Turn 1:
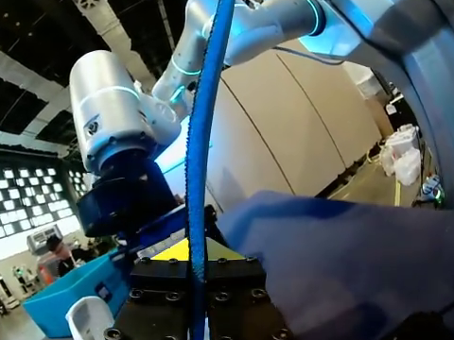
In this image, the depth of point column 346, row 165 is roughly 225.8 centimeters.
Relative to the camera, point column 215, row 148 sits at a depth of 216.3 centimeters.
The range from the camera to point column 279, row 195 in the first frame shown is 77.2 centimeters.
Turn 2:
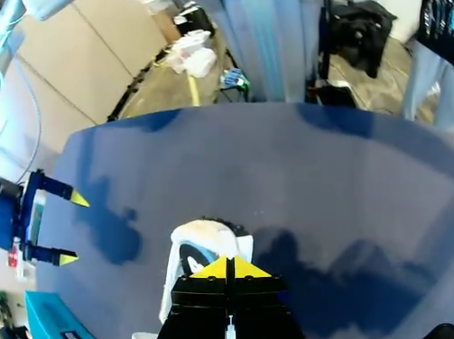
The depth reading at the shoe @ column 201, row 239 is 17.8 centimeters.
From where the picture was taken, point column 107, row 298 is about 29.4 centimeters away.
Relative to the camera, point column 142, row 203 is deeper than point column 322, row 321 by 18.2 centimeters.
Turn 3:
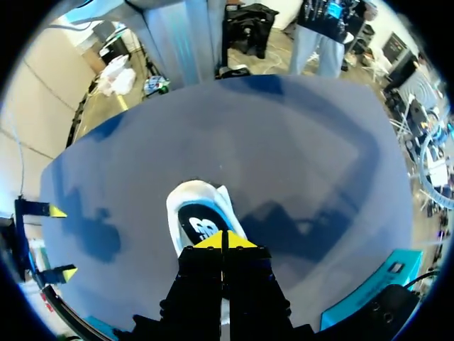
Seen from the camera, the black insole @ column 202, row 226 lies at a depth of 16.3 centimeters.
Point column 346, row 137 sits 28.7 centimeters from the camera.
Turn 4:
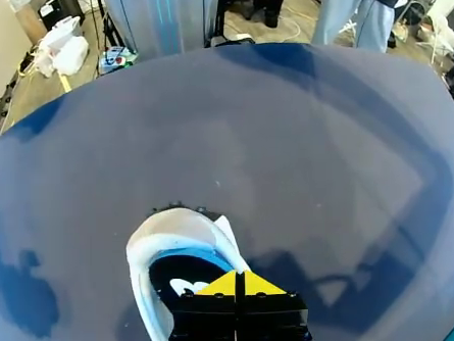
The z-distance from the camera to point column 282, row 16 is 159.6 centimeters.
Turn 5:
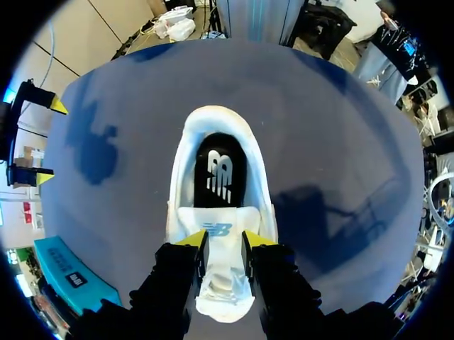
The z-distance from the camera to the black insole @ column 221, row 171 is 17.0 centimeters.
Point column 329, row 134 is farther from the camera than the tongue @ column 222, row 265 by 9.9 centimeters.
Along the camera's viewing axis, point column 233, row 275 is 11.0 centimeters out.
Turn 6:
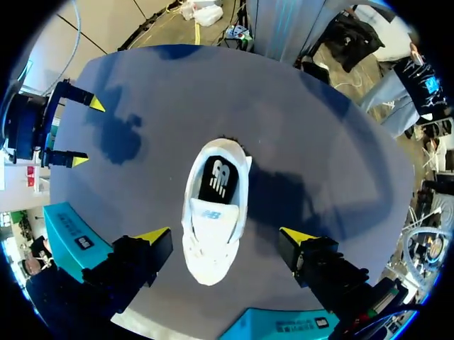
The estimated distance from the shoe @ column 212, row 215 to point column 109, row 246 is 40.1 centimeters.
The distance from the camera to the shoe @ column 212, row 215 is 19.6 centimeters.
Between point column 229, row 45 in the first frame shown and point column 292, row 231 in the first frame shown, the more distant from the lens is point column 292, row 231 in the first frame shown.
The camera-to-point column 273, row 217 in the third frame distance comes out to 25.2 centimeters.
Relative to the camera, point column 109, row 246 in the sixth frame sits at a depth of 31.9 centimeters.
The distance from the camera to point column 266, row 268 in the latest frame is 28.8 centimeters.
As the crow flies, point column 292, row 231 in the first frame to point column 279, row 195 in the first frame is 34.2 centimeters.
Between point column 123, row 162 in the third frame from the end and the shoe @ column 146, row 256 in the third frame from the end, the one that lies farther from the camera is point column 123, row 162 in the third frame from the end.
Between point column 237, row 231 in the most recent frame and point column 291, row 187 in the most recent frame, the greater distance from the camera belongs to point column 291, row 187 in the most recent frame.
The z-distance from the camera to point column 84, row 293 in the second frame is 31.6 centimeters.
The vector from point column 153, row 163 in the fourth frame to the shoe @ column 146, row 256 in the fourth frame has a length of 15.2 centimeters.
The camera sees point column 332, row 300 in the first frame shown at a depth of 18.4 centimeters.
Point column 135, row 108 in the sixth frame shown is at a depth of 31.1 centimeters.
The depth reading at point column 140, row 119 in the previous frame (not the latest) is 23.6 centimeters.
